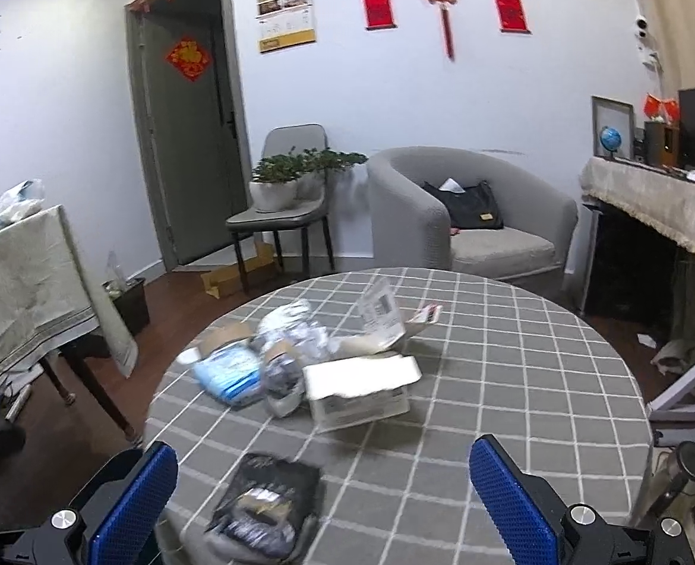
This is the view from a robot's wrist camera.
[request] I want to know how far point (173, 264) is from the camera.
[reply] 2.47 m
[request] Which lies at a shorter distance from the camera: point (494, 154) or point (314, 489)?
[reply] Point (314, 489)
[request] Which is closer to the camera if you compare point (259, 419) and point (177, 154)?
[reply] Point (259, 419)
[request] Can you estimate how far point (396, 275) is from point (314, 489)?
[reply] 0.38 m
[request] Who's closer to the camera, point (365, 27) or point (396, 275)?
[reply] Point (396, 275)
